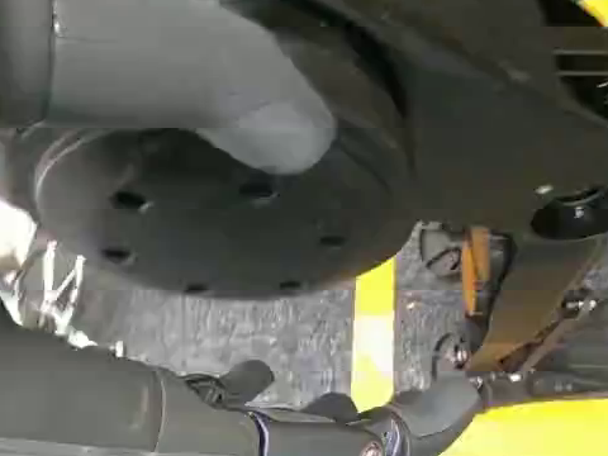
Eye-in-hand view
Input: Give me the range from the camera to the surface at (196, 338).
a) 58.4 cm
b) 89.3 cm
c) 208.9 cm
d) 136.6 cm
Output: b
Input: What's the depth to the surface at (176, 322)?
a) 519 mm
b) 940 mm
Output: b
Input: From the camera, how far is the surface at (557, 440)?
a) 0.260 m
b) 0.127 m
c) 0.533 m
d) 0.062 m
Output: c
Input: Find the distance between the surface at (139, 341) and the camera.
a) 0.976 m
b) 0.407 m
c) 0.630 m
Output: a
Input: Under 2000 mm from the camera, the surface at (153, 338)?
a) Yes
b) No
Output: a
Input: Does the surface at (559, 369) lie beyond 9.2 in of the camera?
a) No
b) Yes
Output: b
